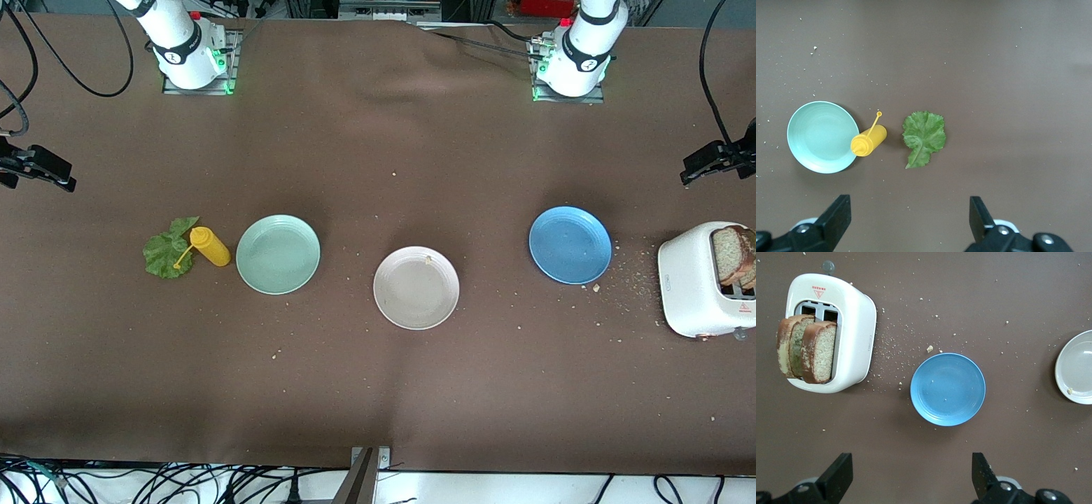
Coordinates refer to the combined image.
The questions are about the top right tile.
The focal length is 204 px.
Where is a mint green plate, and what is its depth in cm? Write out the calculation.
Position in the image: (821, 136)
Edges: (817, 172), (827, 102)
Apparent size = sqrt((827 - 817)^2 + (172 - 102)^2) = 71 px
Real size ≈ 19.6 cm
Depth = focal length * real size / apparent size = 204 * 19.6 / 71 = 56.3 cm
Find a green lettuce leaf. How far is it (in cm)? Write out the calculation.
Position in the image: (924, 136)
Edges: (921, 111), (927, 163)
Apparent size = sqrt((927 - 921)^2 + (163 - 111)^2) = 52 px
Real size ≈ 14.5 cm
Depth = focal length * real size / apparent size = 204 * 14.5 / 52 = 56.9 cm
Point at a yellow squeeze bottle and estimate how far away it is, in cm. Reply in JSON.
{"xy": [869, 140], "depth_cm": 41.8}
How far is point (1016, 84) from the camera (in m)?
0.531
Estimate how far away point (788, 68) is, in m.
0.538
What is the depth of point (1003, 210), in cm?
58.9
